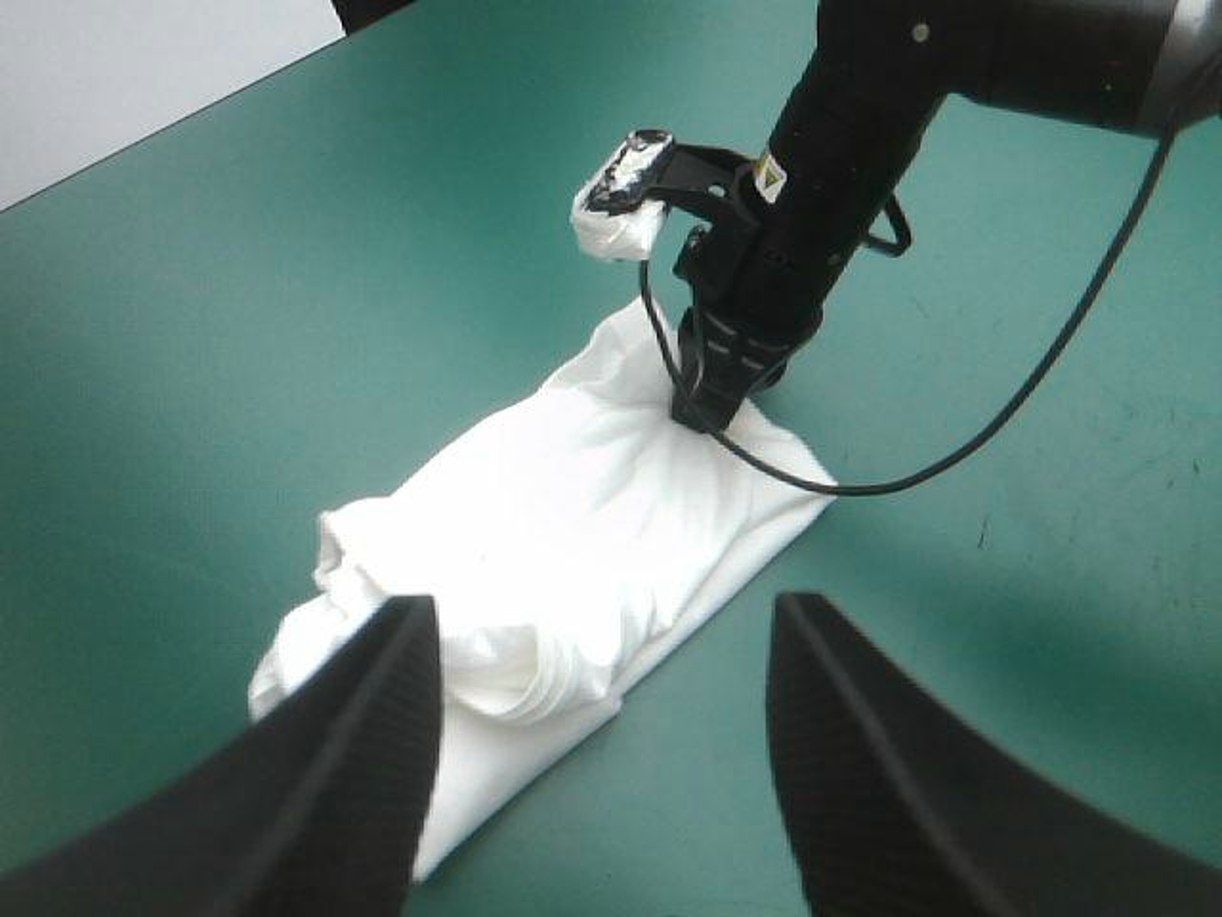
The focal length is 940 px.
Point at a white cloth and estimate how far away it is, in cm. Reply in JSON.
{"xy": [579, 530], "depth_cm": 47.9}
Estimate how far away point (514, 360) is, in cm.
53.1
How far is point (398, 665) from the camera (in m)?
0.097
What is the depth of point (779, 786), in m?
0.113
